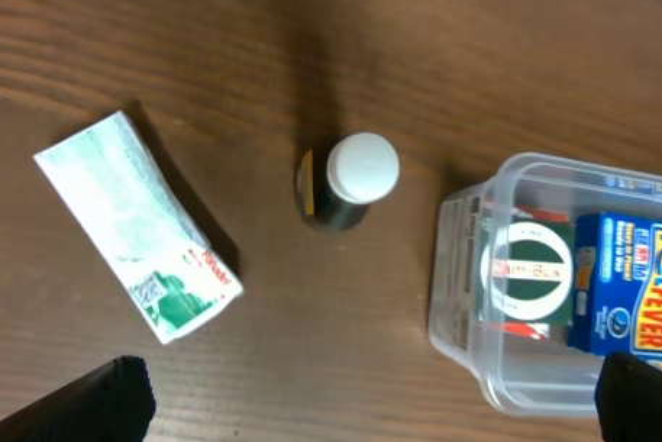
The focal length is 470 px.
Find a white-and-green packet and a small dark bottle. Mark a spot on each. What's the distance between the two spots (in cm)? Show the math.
White-and-green packet: at (139, 247), depth ~ 24.7 cm
Small dark bottle: at (357, 177), depth ~ 20.0 cm
Difference across the image ~ 12.0 cm
Depth difference = 24.7 - 20.0 = 4.7 cm
Straight-line distance = sqrt(difference across the image**2 + depth difference**2) = sqrt(12.0**2 + 4.7**2) = 12.9 cm
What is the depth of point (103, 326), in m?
0.27
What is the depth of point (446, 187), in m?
0.33
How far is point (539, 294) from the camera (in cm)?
27.1
